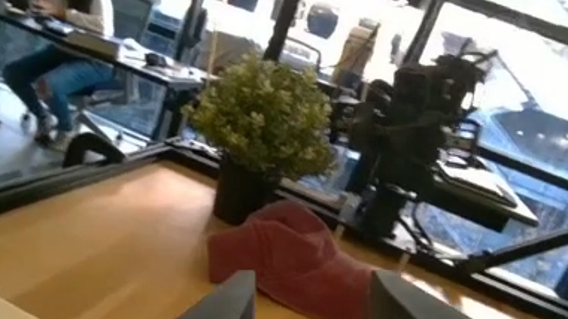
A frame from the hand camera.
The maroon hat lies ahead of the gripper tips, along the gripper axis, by 0.37 metres.
